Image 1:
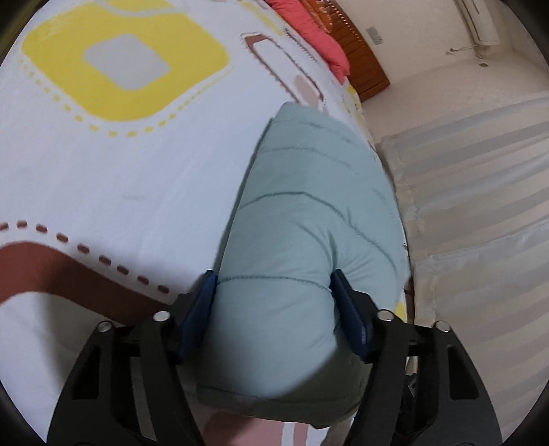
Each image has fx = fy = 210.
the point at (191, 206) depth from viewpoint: 122 mm.
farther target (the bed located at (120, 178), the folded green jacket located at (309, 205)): The folded green jacket.
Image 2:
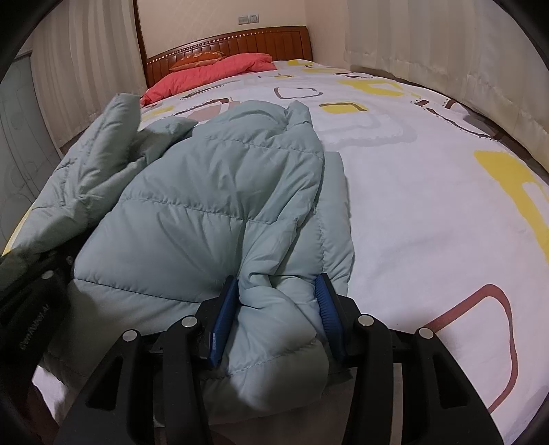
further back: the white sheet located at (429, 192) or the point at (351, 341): The white sheet located at (429, 192).
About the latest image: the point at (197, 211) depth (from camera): 107 mm.
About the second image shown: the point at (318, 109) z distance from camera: 320 mm.
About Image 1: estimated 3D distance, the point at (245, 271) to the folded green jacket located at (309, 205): 53 mm.
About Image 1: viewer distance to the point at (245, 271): 99 mm.
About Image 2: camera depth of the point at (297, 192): 127 mm.
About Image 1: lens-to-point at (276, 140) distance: 167 mm.
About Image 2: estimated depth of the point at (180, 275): 95 mm.
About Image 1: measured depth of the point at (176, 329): 66 mm.
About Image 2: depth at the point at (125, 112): 99 mm.
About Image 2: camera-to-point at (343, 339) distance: 68 mm.
